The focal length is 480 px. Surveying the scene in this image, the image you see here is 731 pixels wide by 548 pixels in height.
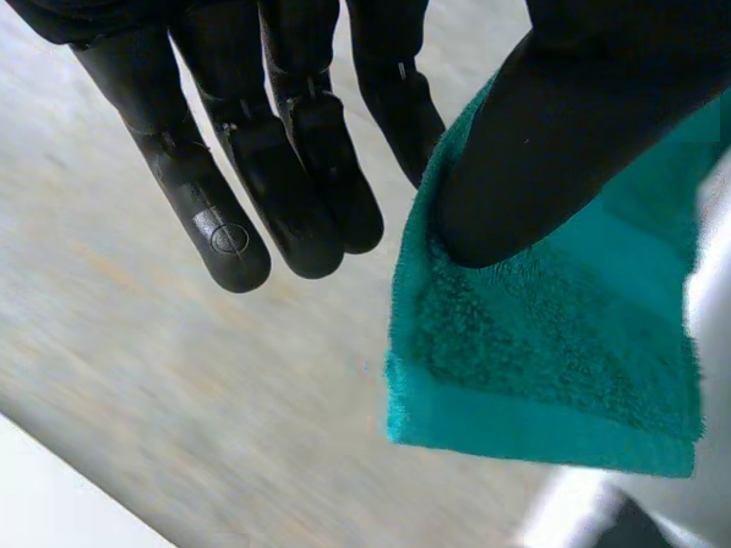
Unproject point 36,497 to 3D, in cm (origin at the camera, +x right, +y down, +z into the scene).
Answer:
(-38.9, 26.4, 56.0)

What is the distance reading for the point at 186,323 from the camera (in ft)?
1.954

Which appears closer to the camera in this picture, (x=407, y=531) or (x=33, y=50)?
(x=407, y=531)

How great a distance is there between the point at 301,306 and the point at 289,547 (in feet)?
0.936

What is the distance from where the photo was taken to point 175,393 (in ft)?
1.926

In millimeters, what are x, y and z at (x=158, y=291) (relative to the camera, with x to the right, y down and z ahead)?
(-259, 22, 602)

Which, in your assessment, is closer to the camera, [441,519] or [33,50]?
[441,519]

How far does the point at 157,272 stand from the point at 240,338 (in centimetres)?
13.7

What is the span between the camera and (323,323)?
584 mm

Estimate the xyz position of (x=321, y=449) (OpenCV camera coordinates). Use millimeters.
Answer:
(-52, 210, 568)

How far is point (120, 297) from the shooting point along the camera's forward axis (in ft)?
1.983

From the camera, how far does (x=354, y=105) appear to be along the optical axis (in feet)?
2.010

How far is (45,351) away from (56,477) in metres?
0.154

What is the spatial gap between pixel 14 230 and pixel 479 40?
2.124 feet

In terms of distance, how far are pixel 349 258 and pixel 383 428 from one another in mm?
208

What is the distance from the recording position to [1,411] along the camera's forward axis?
0.595 meters

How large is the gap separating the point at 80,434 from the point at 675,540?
62.2 centimetres

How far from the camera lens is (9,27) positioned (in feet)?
2.138

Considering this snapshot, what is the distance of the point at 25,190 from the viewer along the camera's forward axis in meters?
0.627

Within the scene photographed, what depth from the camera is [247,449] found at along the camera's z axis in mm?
574
